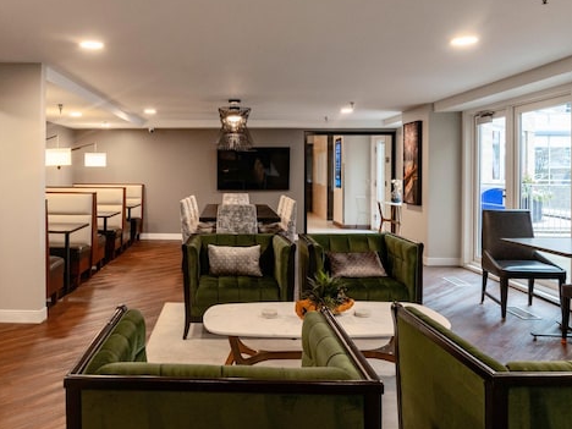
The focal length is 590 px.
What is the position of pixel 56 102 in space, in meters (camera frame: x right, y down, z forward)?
(-2.86, -1.41, 7.59)

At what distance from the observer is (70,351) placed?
4.26 metres

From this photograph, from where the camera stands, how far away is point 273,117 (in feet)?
32.1

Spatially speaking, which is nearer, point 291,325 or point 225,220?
point 291,325

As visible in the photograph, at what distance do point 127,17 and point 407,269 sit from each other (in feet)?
8.59

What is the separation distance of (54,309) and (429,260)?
4.76 metres

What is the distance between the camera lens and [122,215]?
392 inches

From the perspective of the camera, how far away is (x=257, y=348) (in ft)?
13.3

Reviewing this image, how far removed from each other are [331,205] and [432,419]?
1393cm

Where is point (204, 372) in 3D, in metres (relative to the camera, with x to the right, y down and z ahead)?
(-0.21, 0.41, 1.53)

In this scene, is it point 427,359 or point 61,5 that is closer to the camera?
point 427,359

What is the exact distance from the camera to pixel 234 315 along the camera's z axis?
3.54 meters

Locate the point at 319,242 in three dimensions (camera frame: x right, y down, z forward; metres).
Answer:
(0.29, 0.24, 4.99)

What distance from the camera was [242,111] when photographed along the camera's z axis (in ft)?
24.9

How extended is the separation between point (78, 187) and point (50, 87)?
177 inches

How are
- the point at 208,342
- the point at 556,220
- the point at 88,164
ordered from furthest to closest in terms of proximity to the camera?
the point at 88,164 > the point at 556,220 > the point at 208,342

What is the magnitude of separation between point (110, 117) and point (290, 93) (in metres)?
3.82

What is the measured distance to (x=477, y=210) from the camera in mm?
7645

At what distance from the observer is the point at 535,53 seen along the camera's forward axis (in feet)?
15.0

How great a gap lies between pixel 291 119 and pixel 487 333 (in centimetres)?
615

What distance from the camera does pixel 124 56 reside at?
490 centimetres

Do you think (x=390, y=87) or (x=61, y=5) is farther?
(x=390, y=87)

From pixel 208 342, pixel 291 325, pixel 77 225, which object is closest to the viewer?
pixel 291 325
